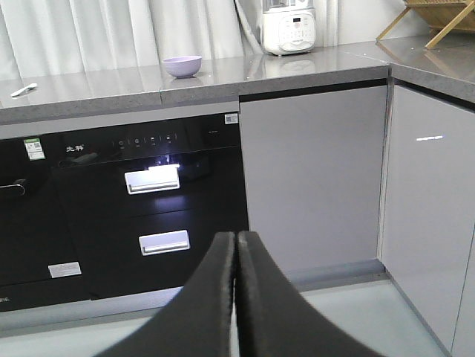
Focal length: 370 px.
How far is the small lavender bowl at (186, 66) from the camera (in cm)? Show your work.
Actual size ≈ 11.3 cm
Edges: (165, 66), (200, 66)
Size in the image = 200 - 165 = 35 px
Distance = focal length × actual size / size in the image = 370 × 11.3 / 35 = 119.5 cm
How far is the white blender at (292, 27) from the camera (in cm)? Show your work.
Actual size ≈ 21.3 cm
Edges: (263, 27), (315, 27)
Size in the image = 315 - 263 = 52 px
Distance = focal length × actual size / size in the image = 370 × 21.3 / 52 = 151.6 cm
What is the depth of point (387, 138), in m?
1.193
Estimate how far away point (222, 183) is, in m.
1.212
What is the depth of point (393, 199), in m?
1.210
